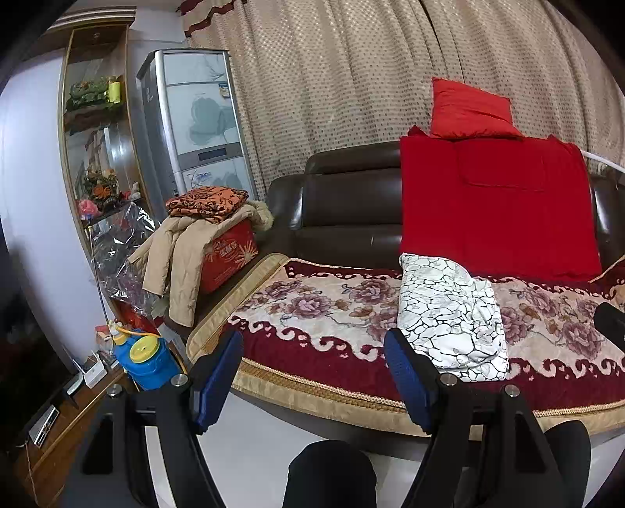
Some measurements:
The photo places pixel (191, 296) at a depth of 64 centimetres.
Judging by eye, pixel (188, 90) is 86 centimetres from the camera.
Pixel (329, 448) sits 27 centimetres from the camera.
Going straight from pixel (191, 296) to pixel (329, 448) covers 55 centimetres.
Measured from the camera, pixel (386, 293) sits behind pixel (323, 347) by 13 centimetres.
Of pixel (249, 127) and pixel (271, 352), the more remote from the camera is pixel (249, 127).
